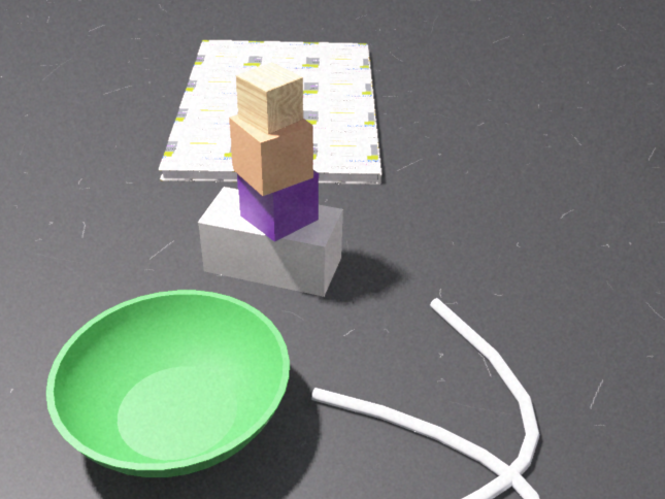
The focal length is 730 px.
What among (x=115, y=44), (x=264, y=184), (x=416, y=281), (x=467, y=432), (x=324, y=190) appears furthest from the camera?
(x=115, y=44)

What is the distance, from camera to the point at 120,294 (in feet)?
1.420

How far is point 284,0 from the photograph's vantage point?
823 millimetres

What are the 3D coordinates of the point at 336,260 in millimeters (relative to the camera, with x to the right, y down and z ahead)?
(3, 7, 451)

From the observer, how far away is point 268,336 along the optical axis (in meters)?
0.366

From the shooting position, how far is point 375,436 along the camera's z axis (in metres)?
0.356

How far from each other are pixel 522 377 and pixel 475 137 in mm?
256

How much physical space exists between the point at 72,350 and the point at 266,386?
0.095 meters

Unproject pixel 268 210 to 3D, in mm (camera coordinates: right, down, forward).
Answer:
(-35, -21, 405)

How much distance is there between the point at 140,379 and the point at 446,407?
15.7cm

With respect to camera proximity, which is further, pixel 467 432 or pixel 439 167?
pixel 439 167

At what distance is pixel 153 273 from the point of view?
1.470 feet

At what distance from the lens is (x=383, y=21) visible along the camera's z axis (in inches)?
30.76

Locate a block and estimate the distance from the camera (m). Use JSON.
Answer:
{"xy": [271, 155], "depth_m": 0.380}

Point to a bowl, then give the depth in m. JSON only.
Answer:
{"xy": [168, 383], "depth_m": 0.375}

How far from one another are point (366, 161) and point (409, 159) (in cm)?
4.1

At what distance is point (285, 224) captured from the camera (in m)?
0.413

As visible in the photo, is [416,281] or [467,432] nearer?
[467,432]

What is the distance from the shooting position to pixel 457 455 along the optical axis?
0.349m
